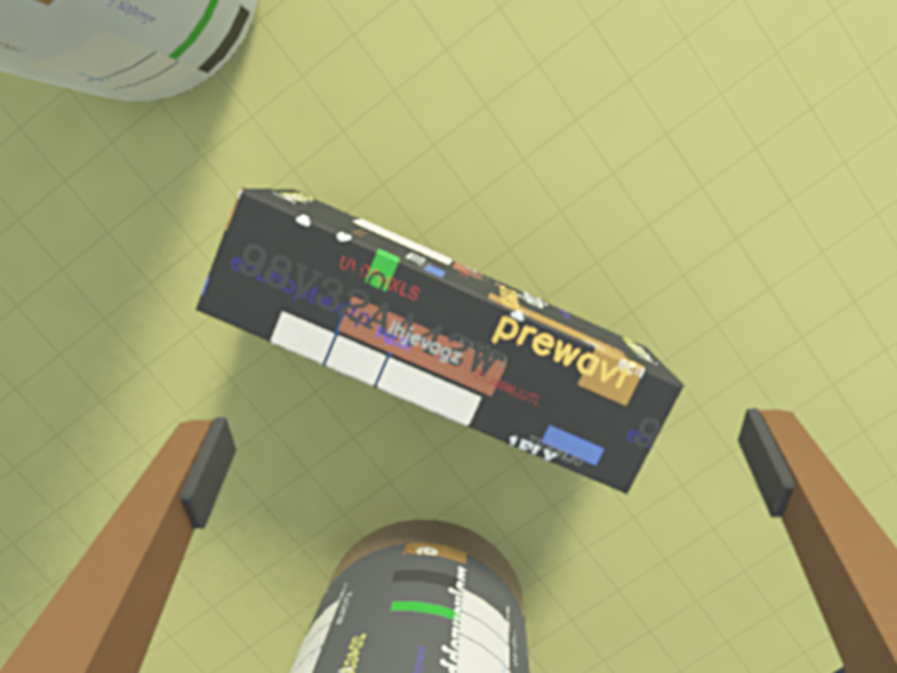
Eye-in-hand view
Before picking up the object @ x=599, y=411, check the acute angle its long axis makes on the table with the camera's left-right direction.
23°

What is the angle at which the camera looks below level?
77°

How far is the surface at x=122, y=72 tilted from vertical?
0°

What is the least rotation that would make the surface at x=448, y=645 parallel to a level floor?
90°

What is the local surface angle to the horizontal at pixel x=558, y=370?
0°

